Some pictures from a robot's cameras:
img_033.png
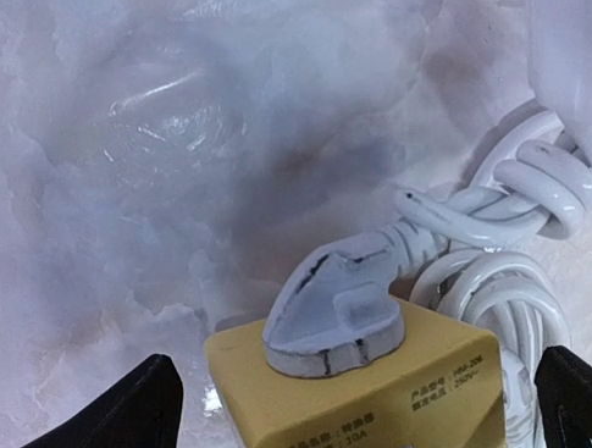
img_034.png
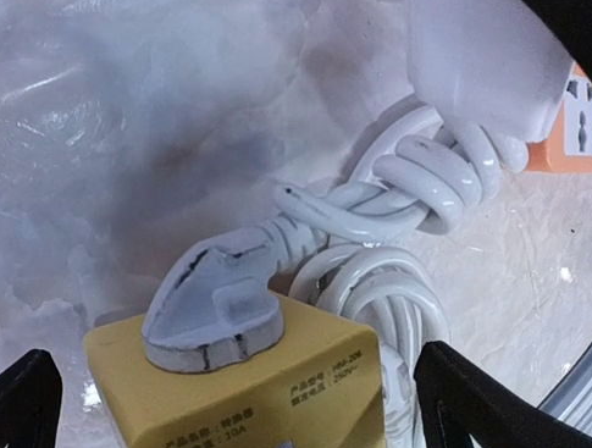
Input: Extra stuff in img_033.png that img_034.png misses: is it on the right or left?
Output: left
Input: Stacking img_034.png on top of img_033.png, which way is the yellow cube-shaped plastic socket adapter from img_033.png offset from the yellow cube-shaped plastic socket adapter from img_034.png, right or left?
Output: right
